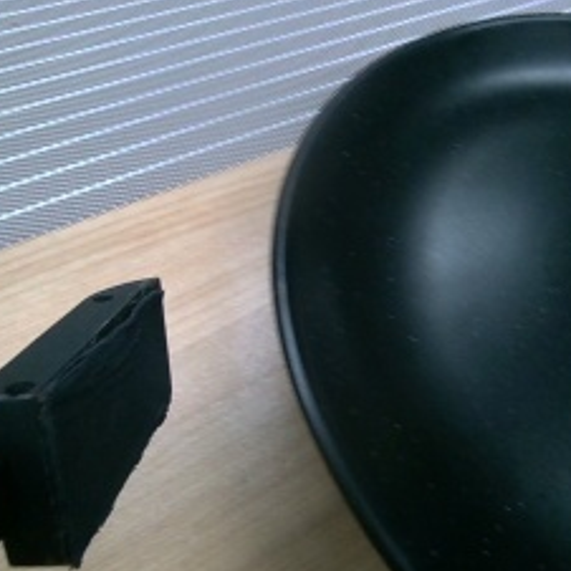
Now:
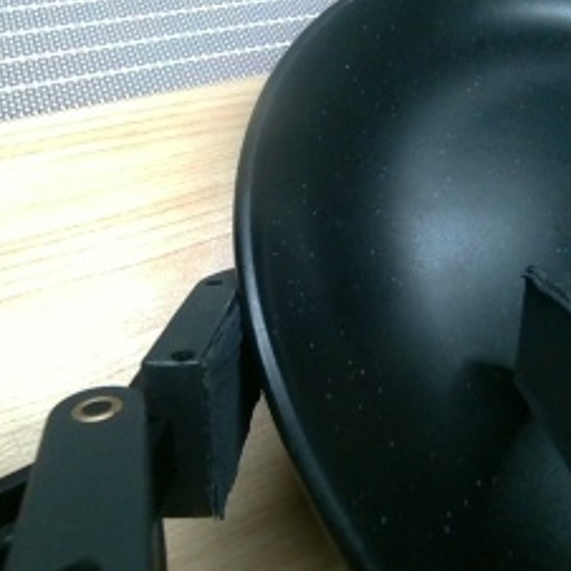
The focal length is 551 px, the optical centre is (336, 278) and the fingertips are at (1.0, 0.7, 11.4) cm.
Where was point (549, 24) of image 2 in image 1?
[517, 84]
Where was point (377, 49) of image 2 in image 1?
[369, 132]
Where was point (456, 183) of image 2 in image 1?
[447, 242]
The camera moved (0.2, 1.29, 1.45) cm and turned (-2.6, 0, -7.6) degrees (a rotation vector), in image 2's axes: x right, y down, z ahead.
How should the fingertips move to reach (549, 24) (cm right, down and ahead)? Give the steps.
Same point in image 1: (517, 84)
Lens distortion: small
With the camera's turn undone = (517, 84) rotated by (2.6, 0, 7.6) degrees = (546, 82)
Shift in y = 82 - 24 = 58 px
Pixels from centre = 82 - 278 = -196 px
Depth = (focal length * move down - pixels from centre * move ahead) / shift = (551 * 1.29 - (-196) * 1.45) / 58 = (710.79 - (-284.2)) / 58 = 994.99 / 58 = 17.2 cm
Right of the camera = (x - centre x) * depth / focal length = (549 - 336) * 17.2 / 551 = 6.6 cm
Down from the camera = (y - centre y) * depth / focal length = (24 - 278) * 17.2 / 551 = -7.9 cm
From the fingertips = (right, down, depth) - fingertips = (6.6, -7.9, 17.2) - (1.0, 0.7, 11.4) = (5.6, -8.6, 5.8) cm
Between the fingers? no
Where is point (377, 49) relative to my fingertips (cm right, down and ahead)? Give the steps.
Same point in image 1: (369, 132)
Lens distortion: small
With the camera's turn undone = (369, 132) rotated by (2.6, 0, 7.6) degrees = (390, 111)
Shift in y = 111 - 49 = 62 px
Pixels from centre = 111 - 278 = -167 px
Depth = (focal length * move down - pixels from centre * move ahead) / shift = (551 * 1.29 - (-167) * 1.45) / 62 = (710.79 - (-242.15)) / 62 = 952.94 / 62 = 15.4 cm
Right of the camera = (x - centre x) * depth / focal length = (377 - 336) * 15.4 / 551 = 1.1 cm
Down from the camera = (y - centre y) * depth / focal length = (49 - 278) * 15.4 / 551 = -6.4 cm
From the fingertips = (right, down, depth) - fingertips = (1.1, -6.4, 15.4) - (1.0, 0.7, 11.4) = (0.1, -7.1, 4.0) cm
Between the fingers? no
